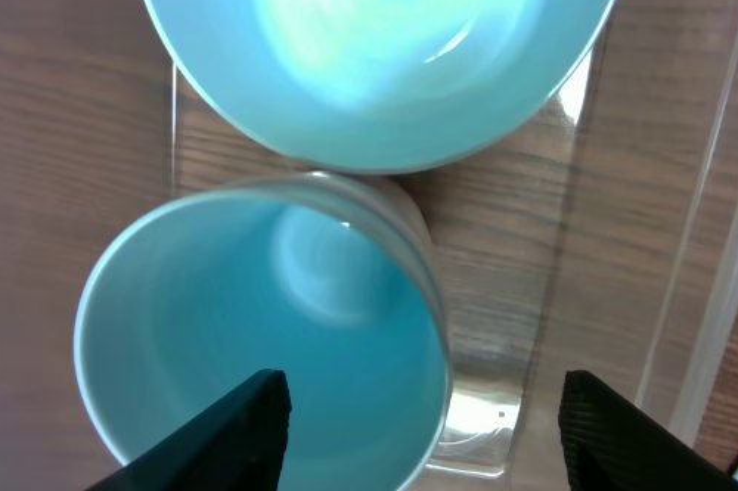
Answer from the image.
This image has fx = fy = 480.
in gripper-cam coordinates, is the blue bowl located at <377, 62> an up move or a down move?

up

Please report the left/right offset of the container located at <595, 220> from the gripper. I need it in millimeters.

right by 69

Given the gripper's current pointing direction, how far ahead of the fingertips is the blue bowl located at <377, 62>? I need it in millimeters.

98

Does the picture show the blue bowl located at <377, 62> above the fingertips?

yes

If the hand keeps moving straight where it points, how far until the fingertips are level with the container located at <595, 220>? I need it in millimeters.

98

